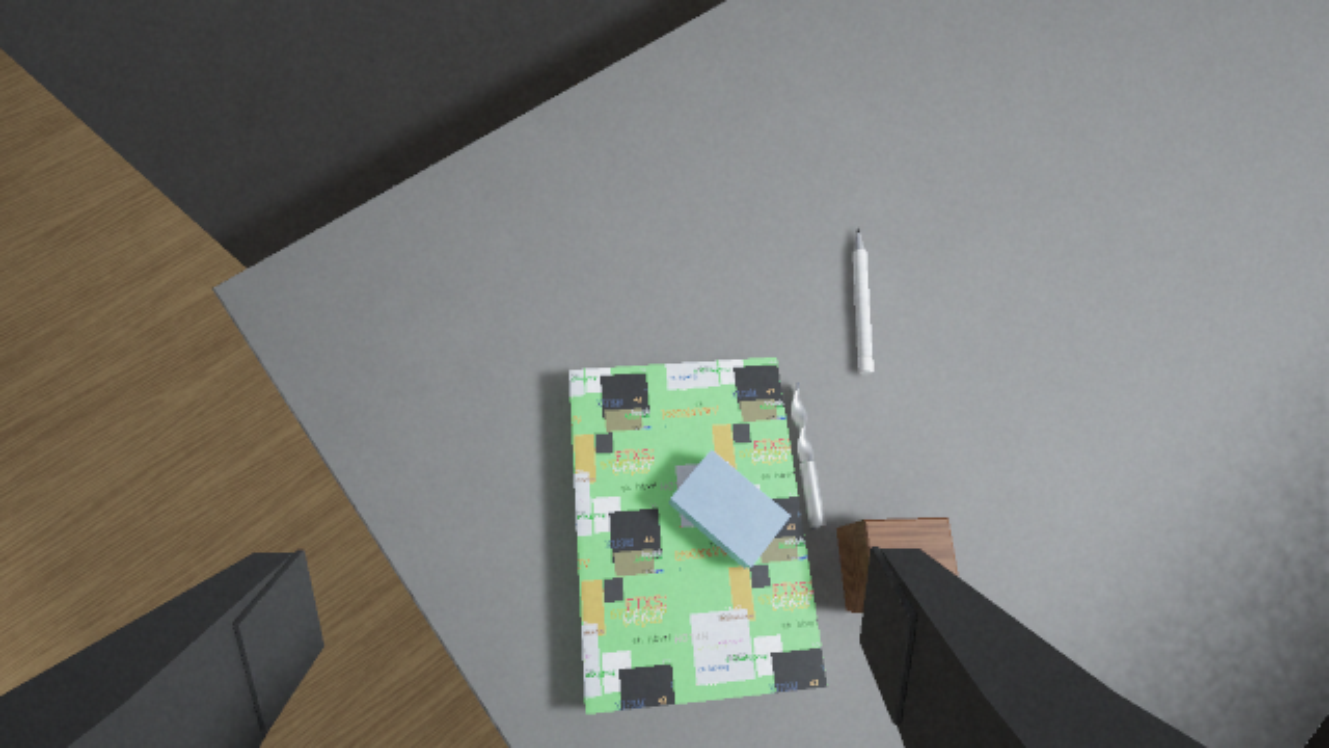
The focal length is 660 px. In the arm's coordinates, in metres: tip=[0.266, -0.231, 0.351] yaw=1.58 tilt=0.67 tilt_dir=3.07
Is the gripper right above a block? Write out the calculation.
Block: at (729, 510)
Going straight down, the gripper lands at: (608, 597)
Error right in the picture ≈ 0.073 m
Error up in the picture ≈ 0.049 m
Picture right, in the arm's axes = (cos(yaw), sin(yaw)) = (cos(1.58), sin(1.58)) = (-0.009, 1.000)
Picture up, in the arm's axes = (-sin(yaw), cos(yaw)) = (-1.000, -0.009)
Move = error right * picture right + error up * picture up = 0.073 * (-0.009, 1.000) + 0.049 * (-1.000, -0.009) = (-0.050, 0.073) m
Target = tip + move = (0.266, -0.231) + (-0.050, 0.073) = (0.216, -0.158) m
Distance to move = sqrt((-0.050)^2 + 0.073^2) = 0.088 m
Lined up (within 0.02 m)? 0.088 >= 0.02, so no
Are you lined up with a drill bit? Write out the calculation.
Drill bit: at (806, 462)
Going straight down, the gripper lands at: (608, 597)
Error right in the picture ≈ 0.133 m
Error up in the picture ≈ 0.086 m
Picture right, in the arm's axes = (cos(yaw), sin(yaw)) = (cos(1.58), sin(1.58)) = (-0.009, 1.000)
Picture up, in the arm's axes = (-sin(yaw), cos(yaw)) = (-1.000, -0.009)
Move = error right * picture right + error up * picture up = 0.133 * (-0.009, 1.000) + 0.086 * (-1.000, -0.009) = (-0.087, 0.132) m
Target = tip + move = (0.266, -0.231) + (-0.087, 0.132) = (0.179, -0.099) m
Distance to move = sqrt((-0.087)^2 + 0.132^2) = 0.158 m
Lined up (within 0.02 m)? 0.158 >= 0.02, so no
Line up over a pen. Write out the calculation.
Pen: at (862, 308)
Going straight down, the gripper lands at: (608, 597)
Error right in the picture ≈ 0.185 m
Error up in the picture ≈ 0.201 m
Picture right, in the arm's axes = (cos(yaw), sin(yaw)) = (cos(1.58), sin(1.58)) = (-0.009, 1.000)
Picture up, in the arm's axes = (-sin(yaw), cos(yaw)) = (-1.000, -0.009)
Move = error right * picture right + error up * picture up = 0.185 * (-0.009, 1.000) + 0.201 * (-1.000, -0.009) = (-0.203, 0.183) m
Target = tip + move = (0.266, -0.231) + (-0.203, 0.183) = (0.063, -0.048) m
Distance to move = sqrt((-0.203)^2 + 0.183^2) = 0.273 m
Lined up already (within 0.02 m)? 0.273 >= 0.02, so no
